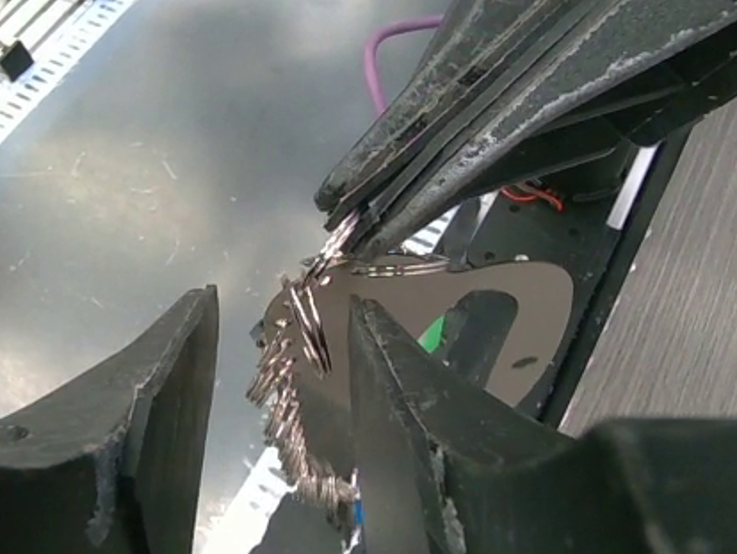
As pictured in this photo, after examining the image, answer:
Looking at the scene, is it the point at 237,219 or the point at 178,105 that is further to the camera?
the point at 178,105

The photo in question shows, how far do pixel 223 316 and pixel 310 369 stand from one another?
308 millimetres

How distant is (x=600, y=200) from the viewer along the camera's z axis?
46.8 cm

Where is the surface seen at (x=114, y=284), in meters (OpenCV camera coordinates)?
(-0.178, 0.005, 0.476)

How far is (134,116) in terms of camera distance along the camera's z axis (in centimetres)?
54.8

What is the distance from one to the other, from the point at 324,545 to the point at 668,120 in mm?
303

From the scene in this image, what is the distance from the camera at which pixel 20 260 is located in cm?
49.1

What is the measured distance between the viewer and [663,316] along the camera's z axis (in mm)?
441

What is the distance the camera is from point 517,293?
164 millimetres

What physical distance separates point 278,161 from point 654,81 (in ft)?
1.28

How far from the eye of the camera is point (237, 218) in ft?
1.62

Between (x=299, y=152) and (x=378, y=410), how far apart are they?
44.6 centimetres

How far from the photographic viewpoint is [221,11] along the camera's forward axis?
0.60 metres

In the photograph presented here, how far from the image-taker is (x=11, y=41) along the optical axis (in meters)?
0.56

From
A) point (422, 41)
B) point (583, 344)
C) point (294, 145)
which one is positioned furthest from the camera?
point (422, 41)

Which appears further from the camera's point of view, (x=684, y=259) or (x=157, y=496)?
(x=684, y=259)

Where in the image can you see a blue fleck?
[358,508]

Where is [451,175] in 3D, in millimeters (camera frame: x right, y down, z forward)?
(15, -19, 128)

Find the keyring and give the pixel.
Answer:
(406, 268)
